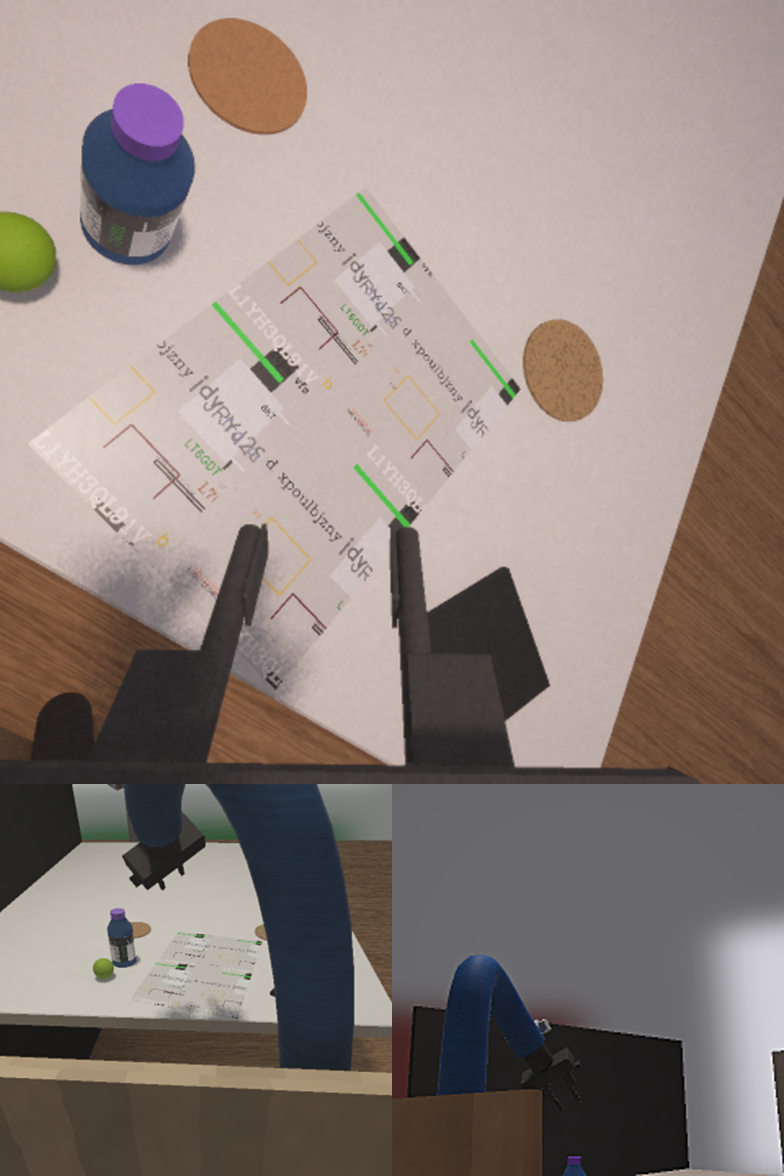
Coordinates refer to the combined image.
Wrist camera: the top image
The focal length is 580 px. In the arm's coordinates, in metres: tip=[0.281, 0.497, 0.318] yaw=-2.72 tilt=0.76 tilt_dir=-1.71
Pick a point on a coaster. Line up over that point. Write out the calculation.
Coaster: at (247, 75)
Where the gripper would land, going straight down: (182, 513)
Offset right in the picture ~ 0.023 m
Offset up in the picture ~ 0.308 m
Picture right, in the arm's axes = (cos(yaw), sin(yaw)) = (cos(-2.72), sin(-2.72)) = (-0.912, -0.409)
Picture up, in the arm's axes = (-sin(yaw), cos(yaw)) = (0.409, -0.912)
Move = offset right * picture right + offset up * picture up = 0.023 * (-0.912, -0.409) + 0.308 * (0.409, -0.912) = (0.105, -0.290) m
Goal = tip + move = (0.281, 0.497) + (0.105, -0.290) = (0.386, 0.207) m
Length of the move = sqrt(0.105**2 + (-0.290)**2) = 0.308 m
Already lined up (within 0.02 m)? 0.308 >= 0.02, so no
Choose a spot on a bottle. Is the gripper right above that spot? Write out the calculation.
Bottle: at (135, 175)
Where the gripper would land, going straight down: (182, 513)
Offset right in the picture ~ -0.048 m
Offset up in the picture ~ 0.161 m
Picture right, in the arm's axes = (cos(yaw), sin(yaw)) = (cos(-2.72), sin(-2.72)) = (-0.912, -0.409)
Picture up, in the arm's axes = (-sin(yaw), cos(yaw)) = (0.409, -0.912)
Move = offset right * picture right + offset up * picture up = -0.048 * (-0.912, -0.409) + 0.161 * (0.409, -0.912) = (0.110, -0.127) m
Goal = tip + move = (0.281, 0.497) + (0.110, -0.127) = (0.391, 0.370) m
Length of the move = sqrt(0.110**2 + (-0.127)**2) = 0.168 m
Lined up (within 0.02 m)? 0.168 >= 0.02, so no
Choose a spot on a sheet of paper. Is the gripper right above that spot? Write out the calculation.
Sheet of paper: at (289, 427)
Where the gripper would land, going straight down: (182, 513)
Offset right in the picture ~ 0.066 m
Offset up in the picture ~ 0.058 m
Picture right, in the arm's axes = (cos(yaw), sin(yaw)) = (cos(-2.72), sin(-2.72)) = (-0.912, -0.409)
Picture up, in the arm's axes = (-sin(yaw), cos(yaw)) = (0.409, -0.912)
Move = offset right * picture right + offset up * picture up = 0.066 * (-0.912, -0.409) + 0.058 * (0.409, -0.912) = (-0.036, -0.080) m
Goal = tip + move = (0.281, 0.497) + (-0.036, -0.080) = (0.245, 0.417) m
Length of the move = sqrt((-0.036)**2 + (-0.080)**2) = 0.088 m
Lined up (within 0.02 m)? 0.088 >= 0.02, so no
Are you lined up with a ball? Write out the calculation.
Ball: at (11, 252)
Where the gripper would land, going straight down: (182, 513)
Offset right in the picture ~ -0.100 m
Offset up in the picture ~ 0.133 m
Picture right, in the arm's axes = (cos(yaw), sin(yaw)) = (cos(-2.72), sin(-2.72)) = (-0.912, -0.409)
Picture up, in the arm's axes = (-sin(yaw), cos(yaw)) = (0.409, -0.912)
Move = offset right * picture right + offset up * picture up = -0.100 * (-0.912, -0.409) + 0.133 * (0.409, -0.912) = (0.146, -0.080) m
Goal = tip + move = (0.281, 0.497) + (0.146, -0.080) = (0.427, 0.417) m
Length of the move = sqrt(0.146**2 + (-0.080)**2) = 0.166 m
Lined up (within 0.02 m)? 0.166 >= 0.02, so no
